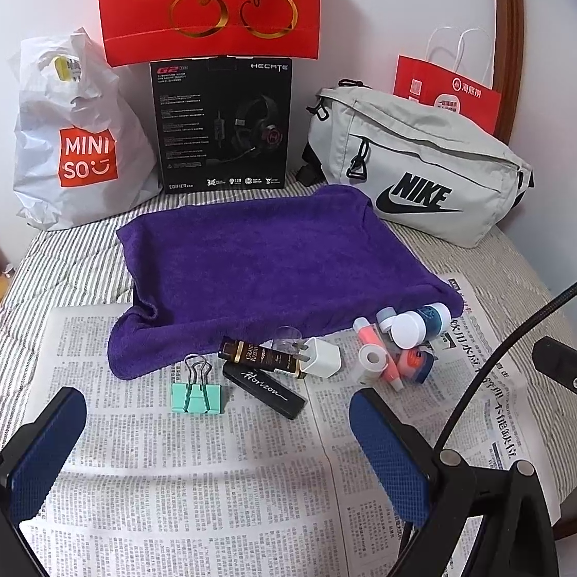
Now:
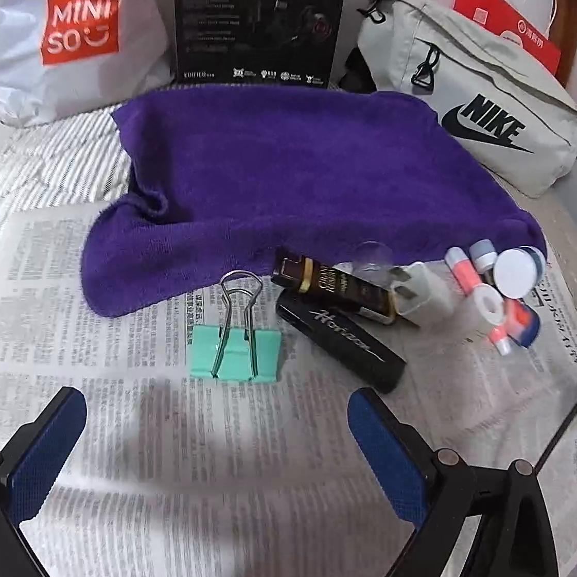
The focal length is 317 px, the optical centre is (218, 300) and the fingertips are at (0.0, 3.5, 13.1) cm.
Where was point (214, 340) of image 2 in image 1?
[184, 391]
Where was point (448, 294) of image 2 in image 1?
[337, 355]
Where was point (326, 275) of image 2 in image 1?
[251, 351]
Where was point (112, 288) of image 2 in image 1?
[127, 363]
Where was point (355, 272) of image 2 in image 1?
[274, 346]
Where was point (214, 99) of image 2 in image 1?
[191, 218]
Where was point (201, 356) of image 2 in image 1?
[178, 400]
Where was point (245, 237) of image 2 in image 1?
[205, 332]
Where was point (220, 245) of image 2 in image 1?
[190, 338]
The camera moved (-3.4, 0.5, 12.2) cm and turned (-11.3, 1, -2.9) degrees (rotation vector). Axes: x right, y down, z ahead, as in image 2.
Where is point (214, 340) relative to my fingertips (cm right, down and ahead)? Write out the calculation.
In image 1: (184, 391)
Lens distortion: too large to triangulate
Estimated depth ≈ 14.5 cm
Right of the camera = (x - centre x) * depth / focal length = (214 - 218) * 14.5 / 317 = -0.2 cm
Down from the camera = (y - centre y) * depth / focal length = (340 - 300) * 14.5 / 317 = 1.8 cm
Offset = (right, down, depth) - fingertips = (-0.2, 1.8, 14.5) - (0.0, 3.5, 13.1) = (-0.2, -1.7, 1.4) cm
Between the fingers? no
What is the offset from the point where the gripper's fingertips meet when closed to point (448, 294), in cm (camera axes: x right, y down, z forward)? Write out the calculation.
In image 1: (337, 355)
Lens distortion: too large to triangulate
Estimated depth ≈ 15.0 cm
Right of the camera ≈ 13.5 cm
Down from the camera ≈ -0.4 cm
Offset = (right, down, depth) - fingertips = (13.5, -0.4, 15.0) - (0.0, 3.5, 13.1) = (13.5, -3.9, 1.9) cm
Between the fingers? no
